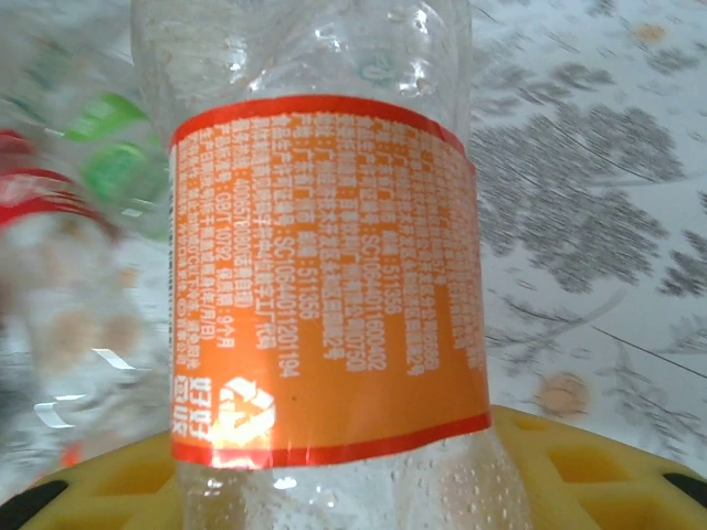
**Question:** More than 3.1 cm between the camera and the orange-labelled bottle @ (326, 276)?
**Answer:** yes

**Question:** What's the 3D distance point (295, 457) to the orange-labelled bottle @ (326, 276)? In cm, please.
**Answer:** 2.4 cm

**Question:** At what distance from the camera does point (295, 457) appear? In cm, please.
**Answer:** 5.5 cm

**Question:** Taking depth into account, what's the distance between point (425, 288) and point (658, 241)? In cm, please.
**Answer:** 18.6 cm

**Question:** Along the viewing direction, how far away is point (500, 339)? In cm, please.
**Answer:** 20.0 cm

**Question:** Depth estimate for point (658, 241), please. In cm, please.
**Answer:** 19.6 cm

